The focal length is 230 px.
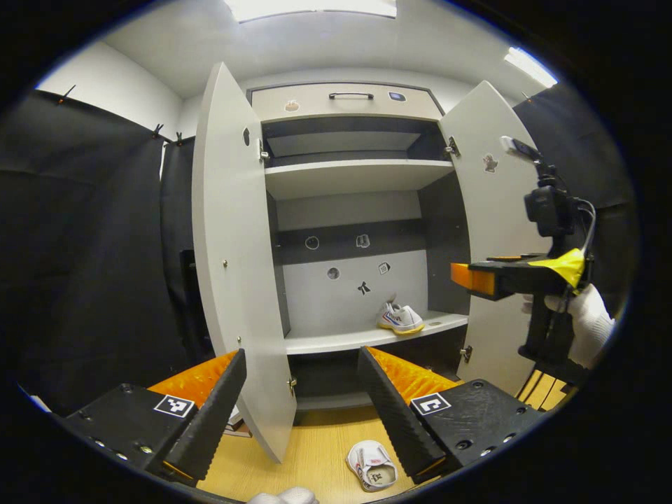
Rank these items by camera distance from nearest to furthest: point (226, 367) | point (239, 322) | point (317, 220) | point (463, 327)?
1. point (226, 367)
2. point (239, 322)
3. point (463, 327)
4. point (317, 220)

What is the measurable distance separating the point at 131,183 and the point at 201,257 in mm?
894

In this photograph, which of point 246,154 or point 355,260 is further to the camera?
point 355,260

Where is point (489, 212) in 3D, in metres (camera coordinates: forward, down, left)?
(0.389, -0.094, -0.331)

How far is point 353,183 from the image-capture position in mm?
592

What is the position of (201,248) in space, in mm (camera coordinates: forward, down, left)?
(172, -4, 118)

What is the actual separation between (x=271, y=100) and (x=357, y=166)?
0.290 m

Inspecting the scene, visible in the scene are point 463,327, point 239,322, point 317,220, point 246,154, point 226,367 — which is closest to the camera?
point 226,367

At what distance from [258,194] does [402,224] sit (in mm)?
510

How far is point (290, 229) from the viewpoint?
0.691 meters

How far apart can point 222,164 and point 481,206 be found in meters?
0.495

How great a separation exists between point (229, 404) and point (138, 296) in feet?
2.888

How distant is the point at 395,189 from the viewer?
702 millimetres

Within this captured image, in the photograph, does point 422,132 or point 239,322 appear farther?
point 422,132

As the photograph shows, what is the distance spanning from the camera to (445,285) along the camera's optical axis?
61.3cm

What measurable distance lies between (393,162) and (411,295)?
50.1cm

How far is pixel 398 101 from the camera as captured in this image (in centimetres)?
44.6

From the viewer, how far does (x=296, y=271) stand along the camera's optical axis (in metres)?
0.694

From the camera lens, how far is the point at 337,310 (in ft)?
2.330

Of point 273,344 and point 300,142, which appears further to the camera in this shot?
point 300,142

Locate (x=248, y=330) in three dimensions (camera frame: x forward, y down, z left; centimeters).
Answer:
(24.4, 11.1, 10.5)

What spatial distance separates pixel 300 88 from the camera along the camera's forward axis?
42.2cm

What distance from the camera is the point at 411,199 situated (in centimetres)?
73.6
